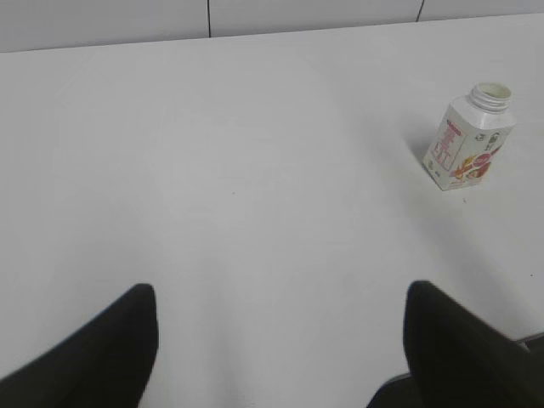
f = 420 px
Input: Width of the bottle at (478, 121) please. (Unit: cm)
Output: Approximately 6.5 cm
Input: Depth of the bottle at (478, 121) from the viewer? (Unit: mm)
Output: Approximately 430 mm
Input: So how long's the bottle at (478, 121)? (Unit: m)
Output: Approximately 0.125 m
